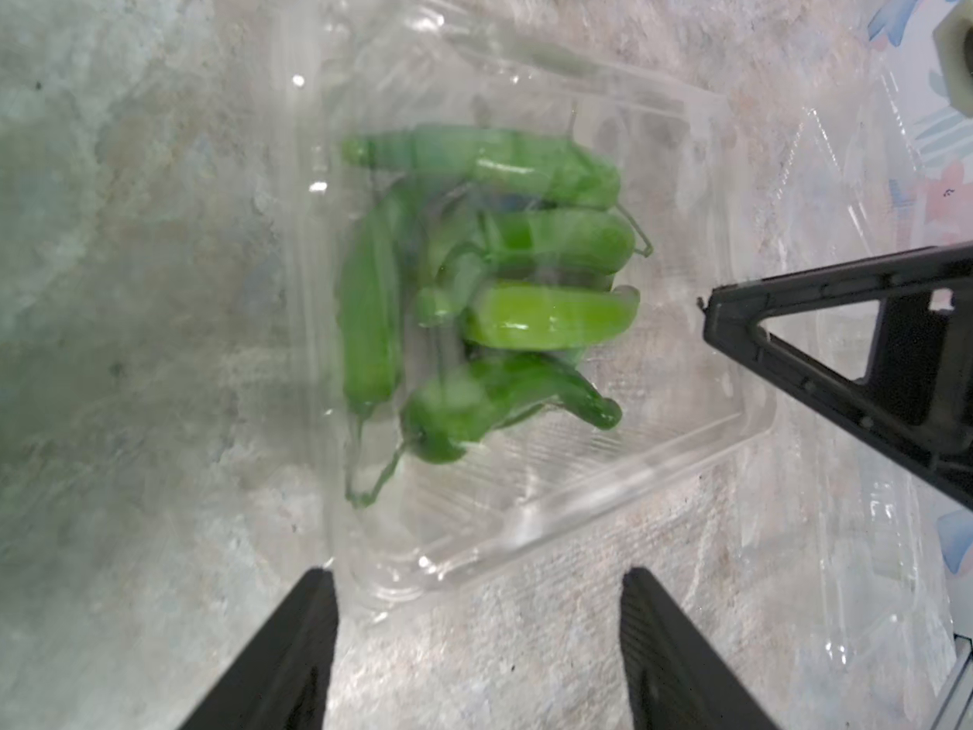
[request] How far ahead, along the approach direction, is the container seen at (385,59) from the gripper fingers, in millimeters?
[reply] 144
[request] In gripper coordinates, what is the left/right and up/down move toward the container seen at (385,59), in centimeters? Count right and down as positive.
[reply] -3.4, -7.3
